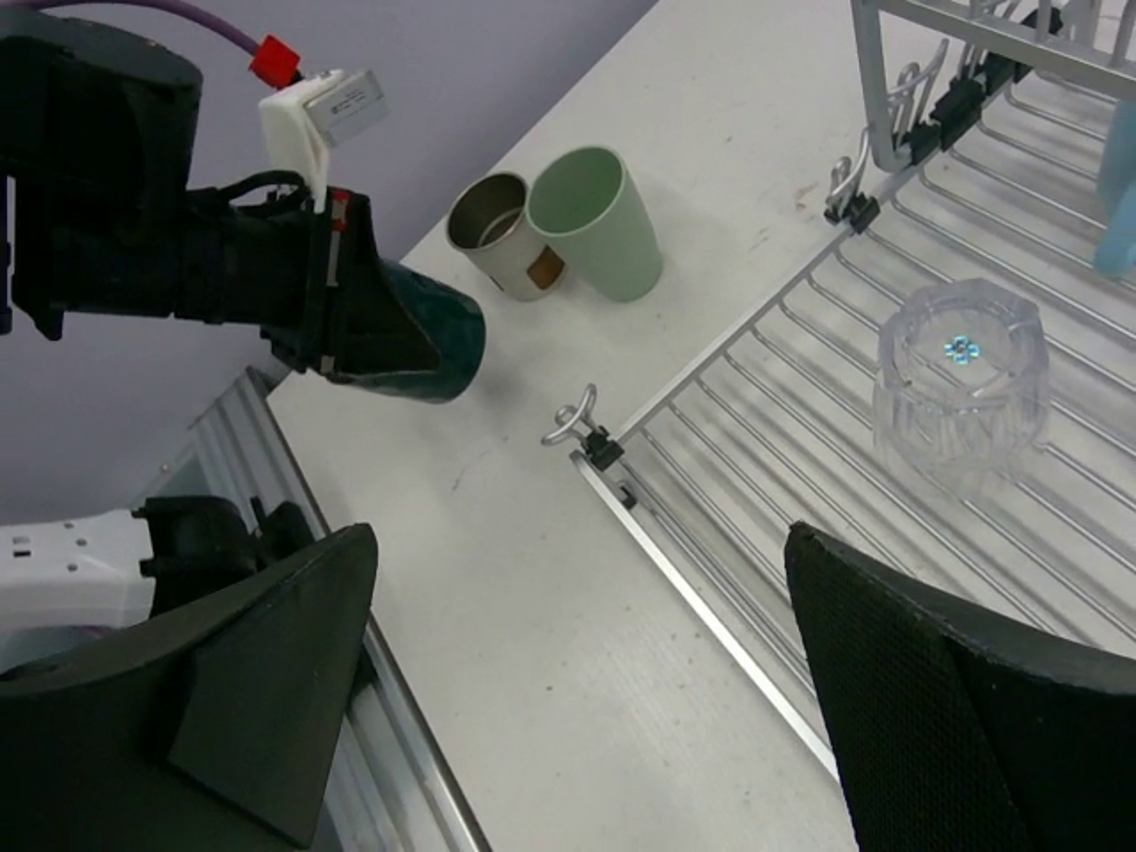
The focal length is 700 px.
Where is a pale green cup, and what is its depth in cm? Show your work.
Position in the image: (613, 229)
Opposite edges: (559, 158), (631, 301)
Span in pixels = sqrt((631 - 559)^2 + (301 - 158)^2) = 160 px
Physical span: about 11.8 cm
Distance from the camera = focal length * physical span / span in pixels = 700 * 11.8 / 160 = 51.6 cm
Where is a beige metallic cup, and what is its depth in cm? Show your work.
Position in the image: (490, 231)
Opposite edges: (474, 184), (528, 300)
Span in pixels = sqrt((528 - 474)^2 + (300 - 184)^2) = 128 px
Physical span: about 10.3 cm
Distance from the camera = focal length * physical span / span in pixels = 700 * 10.3 / 128 = 56.3 cm
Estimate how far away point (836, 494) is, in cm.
42.6
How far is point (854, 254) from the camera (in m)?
0.485
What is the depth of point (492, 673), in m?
0.483
